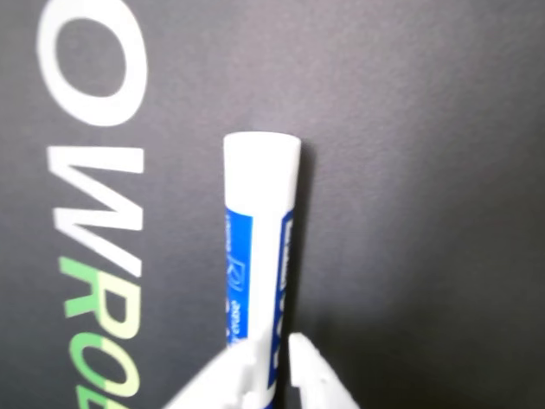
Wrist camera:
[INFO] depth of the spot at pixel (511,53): 6cm.
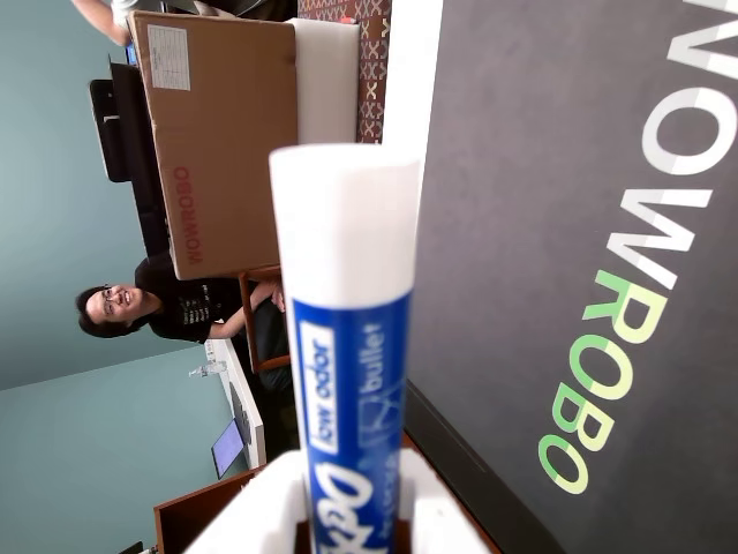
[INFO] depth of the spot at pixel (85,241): 239cm.
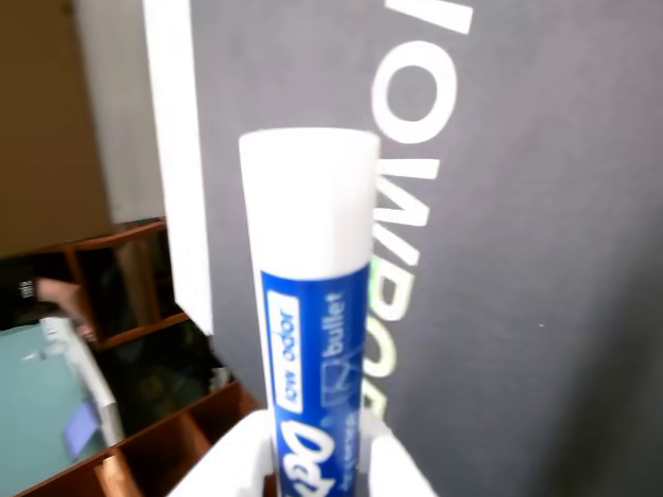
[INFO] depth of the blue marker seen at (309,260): 7cm.
